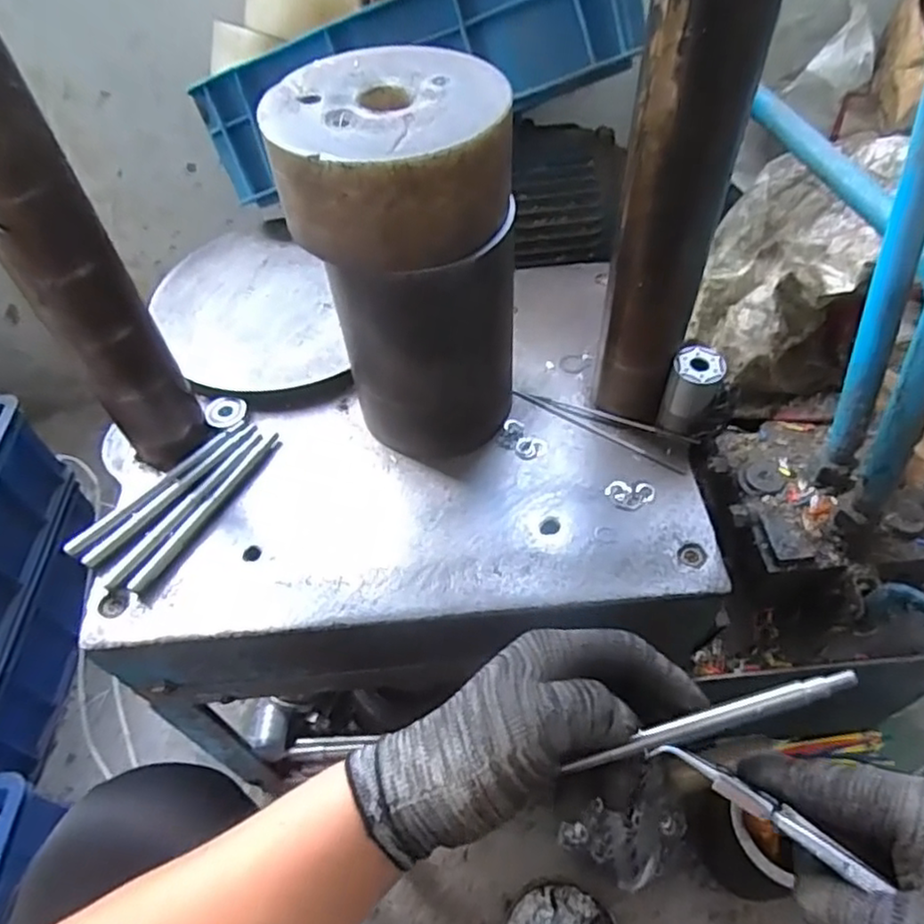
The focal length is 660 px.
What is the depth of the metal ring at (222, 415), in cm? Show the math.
Endpoints: (203, 412), (247, 412)
Real size ~ 3.8 cm
Size in the image = 247 - 203 = 44 px
Distance = focal length * real size / size in the image = 660 * 3.8 / 44 = 57.0 cm
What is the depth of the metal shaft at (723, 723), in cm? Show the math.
Endpoints: (563, 773), (855, 675)
Real size ~ 14.6 cm
Size in the image = sqrt((855 - 563)**2 + (773 - 675)**2) = 308 px
Distance = focal length * real size / size in the image = 660 * 14.6 / 308 = 31.3 cm
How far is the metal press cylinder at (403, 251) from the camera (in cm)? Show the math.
Endpoints: (406, 44), (421, 461)
Real size ~ 30.8 cm
Size in the image = sqrt((421 - 406)**2 + (461 - 44)**2) = 417 px
Distance = focal length * real size / size in the image = 660 * 30.8 / 417 = 48.7 cm
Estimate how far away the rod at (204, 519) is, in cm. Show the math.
Endpoints: (277, 433), (133, 592)
Real size ~ 16.8 cm
Size in the image = sqrt((277 - 133)**2 + (592 - 433)**2) = 215 px
Distance = focal length * real size / size in the image = 660 * 16.8 / 215 = 51.6 cm
